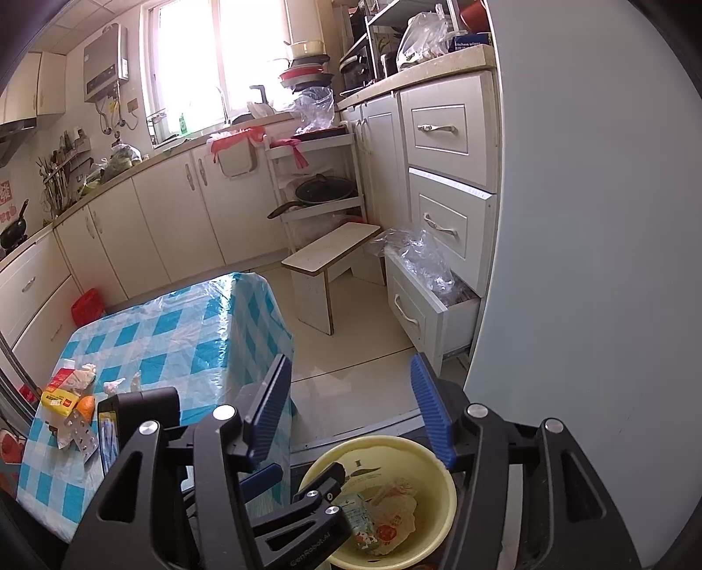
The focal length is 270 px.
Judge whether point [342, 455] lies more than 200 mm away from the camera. Yes
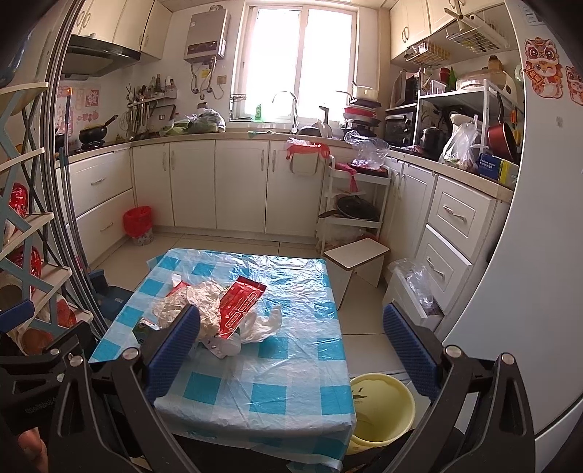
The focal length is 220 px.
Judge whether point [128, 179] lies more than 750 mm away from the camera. Yes
